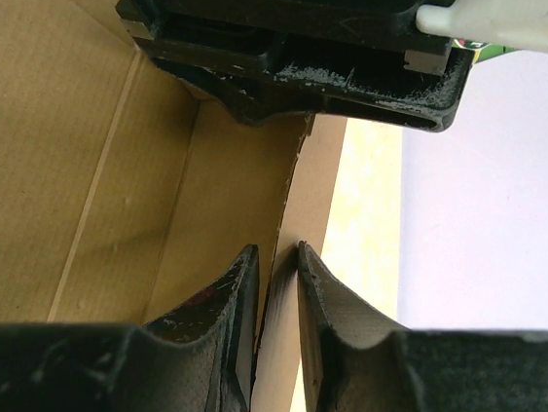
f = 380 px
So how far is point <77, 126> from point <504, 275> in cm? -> 64.8 cm.
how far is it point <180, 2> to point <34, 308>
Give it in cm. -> 13.1 cm.
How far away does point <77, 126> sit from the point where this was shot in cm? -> 16.2 cm.
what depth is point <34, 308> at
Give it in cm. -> 15.5 cm.
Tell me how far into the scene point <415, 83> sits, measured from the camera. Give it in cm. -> 9.5 cm.
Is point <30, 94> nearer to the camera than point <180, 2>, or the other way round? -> Point <180, 2>.
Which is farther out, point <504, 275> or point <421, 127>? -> Point <504, 275>.
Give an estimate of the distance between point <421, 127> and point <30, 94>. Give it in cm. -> 14.1 cm.
